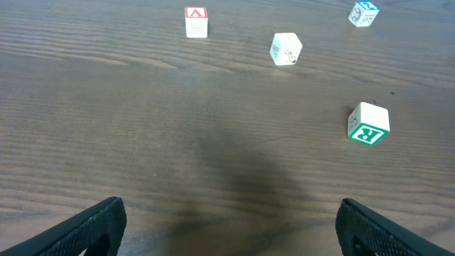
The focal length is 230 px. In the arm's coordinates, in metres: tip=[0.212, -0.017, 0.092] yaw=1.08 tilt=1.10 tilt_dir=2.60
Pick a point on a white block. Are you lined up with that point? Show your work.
White block: at (196, 14)
Where the gripper would land, going straight down: (213, 250)
Offset right in the image ≈ -0.039 m
Offset up in the image ≈ 0.279 m
Image right, in the arm's axes = (cos(yaw), sin(yaw)) = (cos(1.08), sin(1.08)) = (0.471, 0.882)
Image up, in the arm's axes = (-sin(yaw), cos(yaw)) = (-0.882, 0.471)
Move = offset right × image right + offset up × image up = -0.039 × (0.471, 0.882) + 0.279 × (-0.882, 0.471) = (-0.264, 0.097) m
Goal = tip + move = (0.212, -0.017) + (-0.264, 0.097) = (-0.052, 0.080) m
Length of the move = √((-0.264)² + 0.097²) = 0.281 m
Lined up (within 0.02 m)? 0.281 ≥ 0.02, so no
